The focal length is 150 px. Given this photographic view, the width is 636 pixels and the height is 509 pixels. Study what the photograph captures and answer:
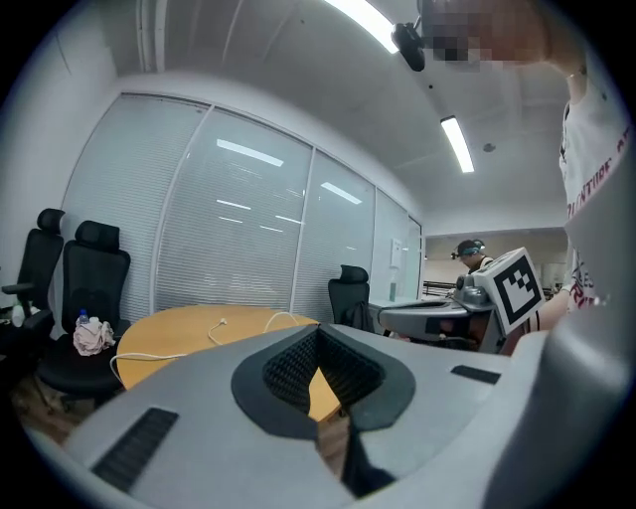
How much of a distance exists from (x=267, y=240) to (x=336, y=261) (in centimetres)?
73.1

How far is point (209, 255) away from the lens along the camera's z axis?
3.065 ft

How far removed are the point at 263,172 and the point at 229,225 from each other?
53.8 cm

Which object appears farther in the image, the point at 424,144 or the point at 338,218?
the point at 424,144

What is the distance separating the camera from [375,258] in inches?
75.47

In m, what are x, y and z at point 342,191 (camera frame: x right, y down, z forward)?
(0.285, -0.694, 1.627)

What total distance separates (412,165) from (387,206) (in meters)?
1.276

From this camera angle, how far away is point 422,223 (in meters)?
3.115

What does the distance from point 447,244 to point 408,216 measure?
262.7cm

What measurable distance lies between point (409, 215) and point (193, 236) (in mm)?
3332

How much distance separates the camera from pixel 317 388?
1.125ft

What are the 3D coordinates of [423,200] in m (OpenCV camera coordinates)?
(2.636, -1.286, 3.153)

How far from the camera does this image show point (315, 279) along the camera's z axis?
140.0 cm

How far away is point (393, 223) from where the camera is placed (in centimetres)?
223.3

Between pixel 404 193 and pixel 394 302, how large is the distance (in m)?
2.131

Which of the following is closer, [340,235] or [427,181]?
[340,235]

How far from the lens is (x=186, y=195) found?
0.831m

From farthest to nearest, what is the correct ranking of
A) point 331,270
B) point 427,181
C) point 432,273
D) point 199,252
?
point 432,273
point 427,181
point 331,270
point 199,252

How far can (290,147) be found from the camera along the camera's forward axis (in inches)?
50.68

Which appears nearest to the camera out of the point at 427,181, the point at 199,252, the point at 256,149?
the point at 199,252

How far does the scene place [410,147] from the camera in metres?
2.061

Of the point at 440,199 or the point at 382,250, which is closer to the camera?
the point at 382,250

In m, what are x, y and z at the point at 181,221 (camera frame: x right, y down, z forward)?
(-0.945, -0.216, 0.822)
